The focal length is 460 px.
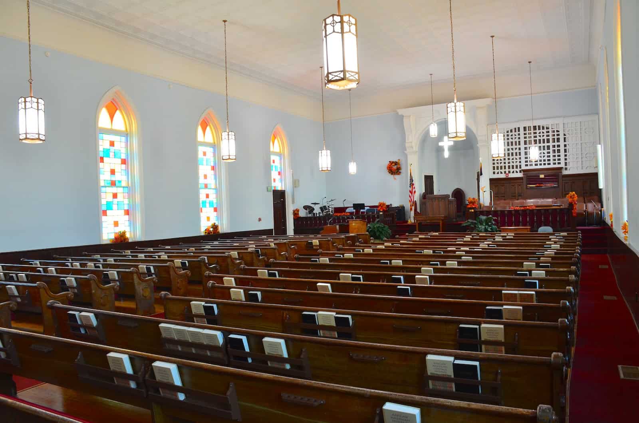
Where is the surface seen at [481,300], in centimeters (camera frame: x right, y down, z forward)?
(116, 64, 331)

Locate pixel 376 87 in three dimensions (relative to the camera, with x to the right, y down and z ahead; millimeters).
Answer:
(2064, -4466, 16641)

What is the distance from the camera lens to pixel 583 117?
47.1ft

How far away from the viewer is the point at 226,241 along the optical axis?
11.1m

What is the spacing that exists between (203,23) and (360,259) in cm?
725

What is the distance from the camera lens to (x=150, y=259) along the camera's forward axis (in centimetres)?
672

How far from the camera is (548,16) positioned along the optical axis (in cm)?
1064

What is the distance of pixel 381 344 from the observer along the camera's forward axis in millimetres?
2146

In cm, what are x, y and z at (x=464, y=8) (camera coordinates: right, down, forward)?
(315, -440, 1003)

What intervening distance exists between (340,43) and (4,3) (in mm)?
7347

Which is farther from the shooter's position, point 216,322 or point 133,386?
point 216,322

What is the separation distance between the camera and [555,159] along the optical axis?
585 inches

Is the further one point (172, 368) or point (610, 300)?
point (610, 300)

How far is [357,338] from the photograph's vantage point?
292 cm

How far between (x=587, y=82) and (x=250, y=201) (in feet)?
36.5

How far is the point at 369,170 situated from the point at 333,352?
50.8 feet

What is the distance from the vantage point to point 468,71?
592 inches

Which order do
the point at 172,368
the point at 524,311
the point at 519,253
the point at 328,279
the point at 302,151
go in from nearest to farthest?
the point at 172,368, the point at 524,311, the point at 328,279, the point at 519,253, the point at 302,151

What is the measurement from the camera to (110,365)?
2258 millimetres

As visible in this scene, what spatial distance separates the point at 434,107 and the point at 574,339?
13.6 metres

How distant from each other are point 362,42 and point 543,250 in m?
7.88

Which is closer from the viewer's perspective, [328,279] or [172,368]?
[172,368]

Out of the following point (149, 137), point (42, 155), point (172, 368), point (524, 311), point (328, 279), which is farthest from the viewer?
point (149, 137)
